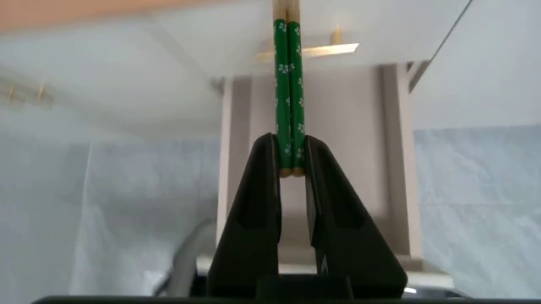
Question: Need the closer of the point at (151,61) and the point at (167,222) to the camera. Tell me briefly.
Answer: The point at (151,61), by the look of it.

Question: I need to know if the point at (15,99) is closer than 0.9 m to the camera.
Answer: yes

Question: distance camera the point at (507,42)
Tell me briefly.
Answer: Maybe 0.377 m.

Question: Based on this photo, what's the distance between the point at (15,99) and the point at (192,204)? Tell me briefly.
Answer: Looks like 0.639 m.

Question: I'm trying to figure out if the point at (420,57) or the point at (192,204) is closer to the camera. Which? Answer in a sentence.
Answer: It's the point at (420,57).

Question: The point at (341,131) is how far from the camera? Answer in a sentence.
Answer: The point at (341,131) sits about 0.630 m away.

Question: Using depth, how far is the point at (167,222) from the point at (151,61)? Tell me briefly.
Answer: About 0.826 m.

